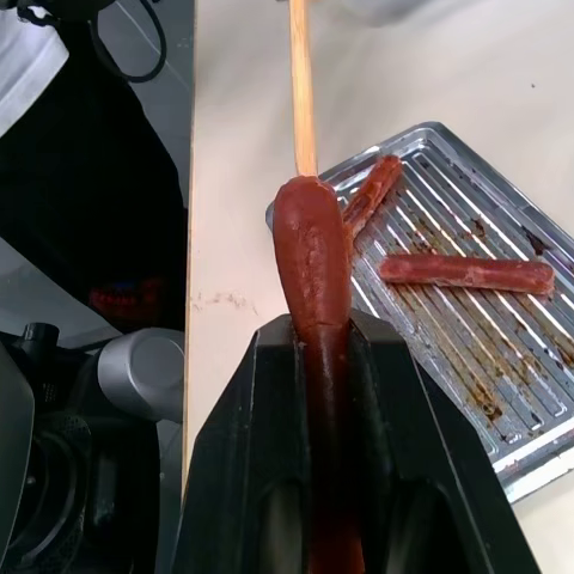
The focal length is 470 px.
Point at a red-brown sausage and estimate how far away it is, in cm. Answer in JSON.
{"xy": [421, 268], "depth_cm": 25.8}
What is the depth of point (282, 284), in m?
0.089
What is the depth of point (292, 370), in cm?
7.2
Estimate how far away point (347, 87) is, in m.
0.368
